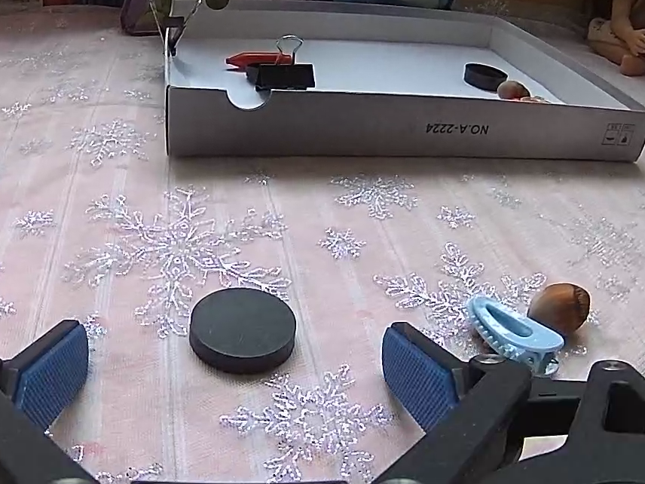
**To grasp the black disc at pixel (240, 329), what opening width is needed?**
3.3 cm

